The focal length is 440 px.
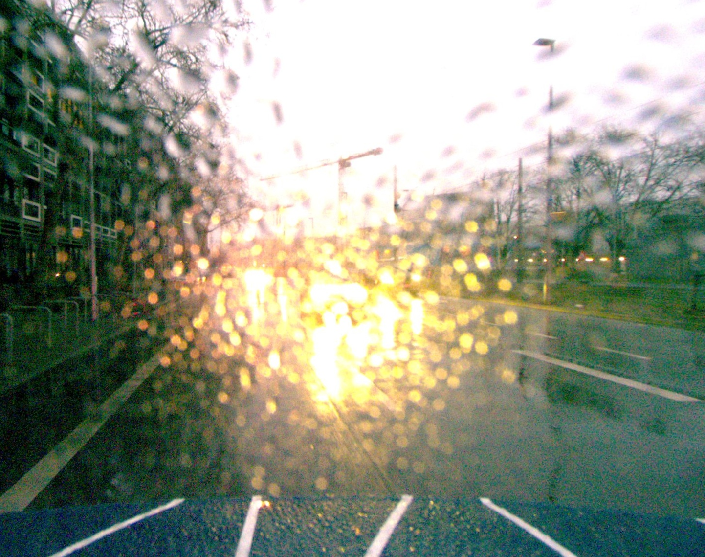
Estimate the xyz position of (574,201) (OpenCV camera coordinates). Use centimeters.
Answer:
(2476, -900, 5886)

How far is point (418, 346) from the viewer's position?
9282mm

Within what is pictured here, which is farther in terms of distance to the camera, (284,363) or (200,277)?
(200,277)

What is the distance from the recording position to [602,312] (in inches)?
558

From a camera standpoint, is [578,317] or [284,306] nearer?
[578,317]

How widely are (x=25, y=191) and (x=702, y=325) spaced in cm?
3214

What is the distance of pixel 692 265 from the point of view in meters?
50.5

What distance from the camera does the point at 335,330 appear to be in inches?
563

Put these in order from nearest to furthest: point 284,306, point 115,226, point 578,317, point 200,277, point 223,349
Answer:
point 223,349 < point 578,317 < point 284,306 < point 200,277 < point 115,226

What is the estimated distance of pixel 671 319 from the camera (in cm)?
1276

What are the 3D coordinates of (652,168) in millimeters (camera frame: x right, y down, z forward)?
(38118, -14473, 68643)

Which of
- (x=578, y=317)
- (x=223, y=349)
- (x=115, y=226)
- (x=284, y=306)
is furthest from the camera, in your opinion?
(x=115, y=226)

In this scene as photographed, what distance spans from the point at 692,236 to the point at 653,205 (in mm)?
14308

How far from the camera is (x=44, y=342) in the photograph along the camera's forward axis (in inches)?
361

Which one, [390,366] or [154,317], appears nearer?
[390,366]

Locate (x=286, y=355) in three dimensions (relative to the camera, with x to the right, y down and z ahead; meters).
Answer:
(-1.32, 1.47, 8.38)

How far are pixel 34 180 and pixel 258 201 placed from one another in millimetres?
34923

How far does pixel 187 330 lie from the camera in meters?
11.7

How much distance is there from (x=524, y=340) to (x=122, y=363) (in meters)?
8.13

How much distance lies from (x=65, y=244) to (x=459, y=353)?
32393 millimetres

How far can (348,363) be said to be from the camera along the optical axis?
762cm

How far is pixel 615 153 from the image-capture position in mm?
71297

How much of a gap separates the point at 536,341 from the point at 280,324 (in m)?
6.21
